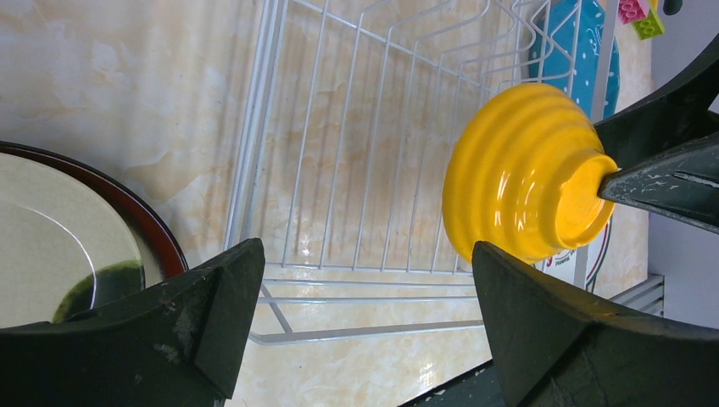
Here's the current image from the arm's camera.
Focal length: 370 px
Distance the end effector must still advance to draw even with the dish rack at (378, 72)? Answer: 224 mm
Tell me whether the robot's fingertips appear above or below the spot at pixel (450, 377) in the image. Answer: above
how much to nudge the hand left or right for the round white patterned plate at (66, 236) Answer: left: 170 mm
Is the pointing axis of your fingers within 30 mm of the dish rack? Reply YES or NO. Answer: NO
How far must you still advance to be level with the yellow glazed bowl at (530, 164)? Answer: 61 mm
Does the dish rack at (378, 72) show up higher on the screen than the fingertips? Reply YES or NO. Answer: YES
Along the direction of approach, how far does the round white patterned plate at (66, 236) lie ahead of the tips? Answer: 37 mm
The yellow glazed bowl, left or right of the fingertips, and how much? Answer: right: 88 mm
